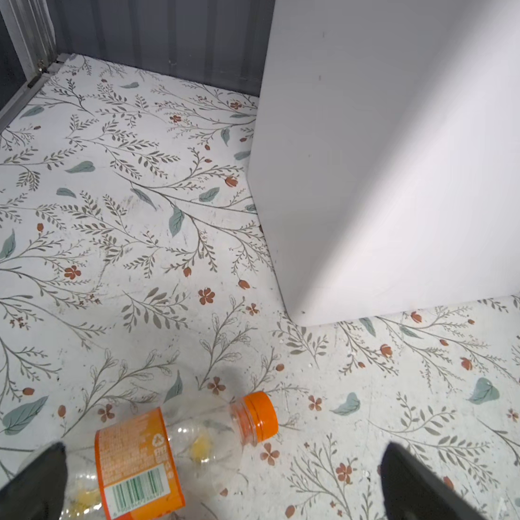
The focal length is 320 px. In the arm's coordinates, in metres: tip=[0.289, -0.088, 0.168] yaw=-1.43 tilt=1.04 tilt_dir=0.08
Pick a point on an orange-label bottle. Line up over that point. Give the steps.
Orange-label bottle: at (142, 494)
Spot straight below the gripper: (194, 486)
Offset right in the picture ≈ -0.031 m
Offset up in the picture ≈ -0.005 m
Picture right, in the arm's axes = (cos(yaw), sin(yaw)) = (cos(-1.43), sin(-1.43)) = (0.140, -0.990)
Picture up, in the arm's axes = (-sin(yaw), cos(yaw)) = (0.990, 0.140)
Move = offset right × picture right + offset up × picture up = -0.031 × (0.140, -0.990) + (-0.005) × (0.990, 0.140) = (-0.009, 0.030) m
Target = tip + move = (0.289, -0.088) + (-0.009, 0.030) = (0.280, -0.058) m
Length of the move = √((-0.009)² + 0.030²) = 0.031 m
Lined up before moving (within 0.02 m)? 0.031 ≥ 0.02, so no
